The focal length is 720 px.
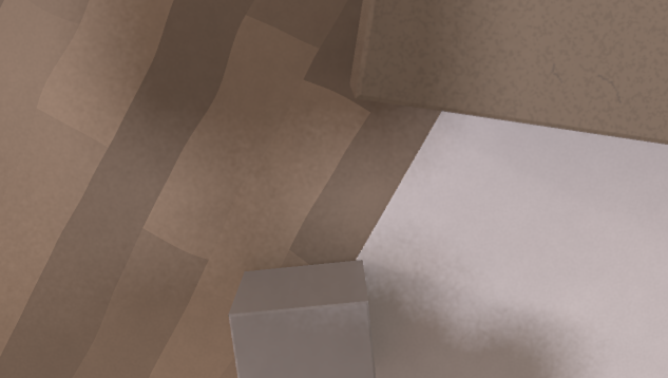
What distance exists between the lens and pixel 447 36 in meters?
0.123

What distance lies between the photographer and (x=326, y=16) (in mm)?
163

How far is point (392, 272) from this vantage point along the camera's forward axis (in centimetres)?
17.5

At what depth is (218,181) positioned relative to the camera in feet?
0.560

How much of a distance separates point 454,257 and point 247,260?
5.0 cm

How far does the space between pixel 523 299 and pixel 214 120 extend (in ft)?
0.281

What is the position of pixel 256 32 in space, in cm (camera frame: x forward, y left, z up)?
(16.4, 1.7, 3.5)

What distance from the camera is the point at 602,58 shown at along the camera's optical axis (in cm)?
12.4

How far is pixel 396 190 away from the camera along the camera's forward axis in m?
0.170

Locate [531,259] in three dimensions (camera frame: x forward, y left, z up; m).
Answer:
(0.174, -0.047, -0.017)

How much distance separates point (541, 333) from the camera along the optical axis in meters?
0.178

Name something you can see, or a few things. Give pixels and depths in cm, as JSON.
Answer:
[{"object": "cube", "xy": [305, 351], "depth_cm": 14.8}]

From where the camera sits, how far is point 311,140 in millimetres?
169
